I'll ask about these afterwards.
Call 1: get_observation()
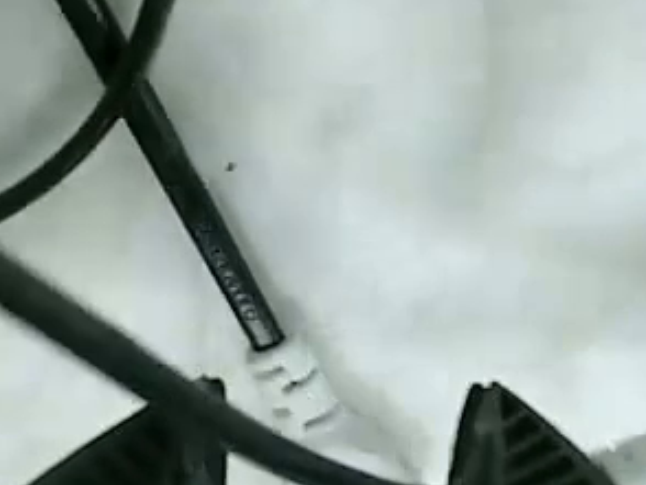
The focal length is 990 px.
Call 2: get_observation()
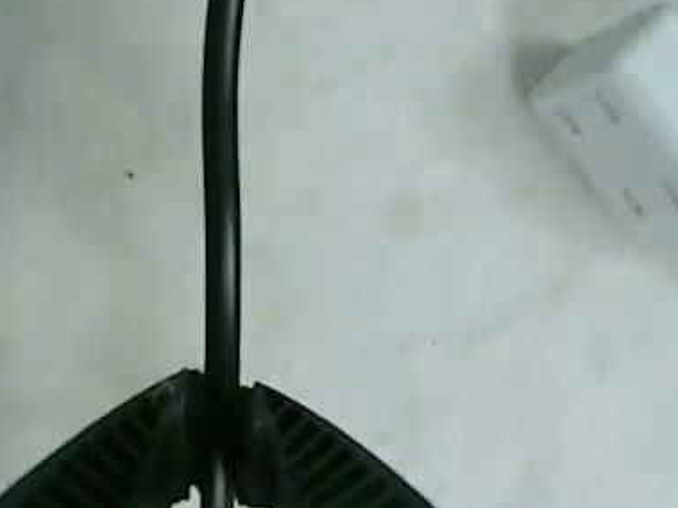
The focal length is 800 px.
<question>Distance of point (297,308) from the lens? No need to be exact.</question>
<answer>Approx. 0.18 meters</answer>
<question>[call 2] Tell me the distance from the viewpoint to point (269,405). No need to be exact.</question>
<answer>Approx. 0.12 meters</answer>
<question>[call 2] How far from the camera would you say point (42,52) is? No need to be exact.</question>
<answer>Approx. 0.17 meters</answer>
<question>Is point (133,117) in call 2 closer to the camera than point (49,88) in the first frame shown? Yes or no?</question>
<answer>No</answer>
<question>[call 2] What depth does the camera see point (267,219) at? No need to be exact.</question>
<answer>Approx. 0.18 meters</answer>
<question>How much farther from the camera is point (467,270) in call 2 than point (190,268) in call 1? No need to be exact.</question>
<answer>0.04 meters</answer>
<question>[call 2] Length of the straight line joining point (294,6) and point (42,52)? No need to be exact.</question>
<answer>Approx. 0.05 meters</answer>
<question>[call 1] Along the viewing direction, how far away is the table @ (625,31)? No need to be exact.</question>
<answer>Approx. 0.12 meters</answer>
